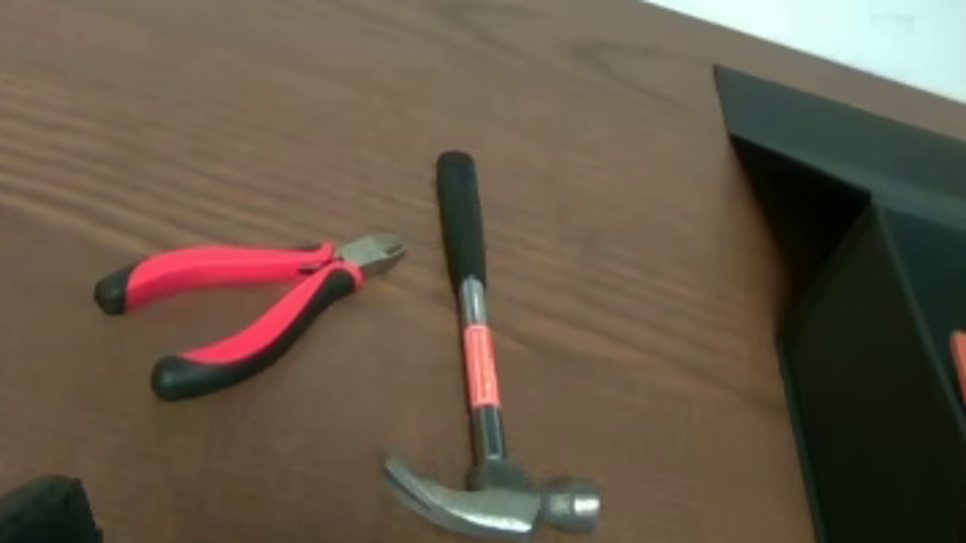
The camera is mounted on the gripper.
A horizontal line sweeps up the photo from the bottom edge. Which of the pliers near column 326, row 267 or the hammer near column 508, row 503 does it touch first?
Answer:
The hammer
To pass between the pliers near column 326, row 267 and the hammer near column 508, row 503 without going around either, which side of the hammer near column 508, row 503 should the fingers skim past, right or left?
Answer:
Left
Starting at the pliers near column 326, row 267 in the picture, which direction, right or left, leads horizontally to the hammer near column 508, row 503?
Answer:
Right
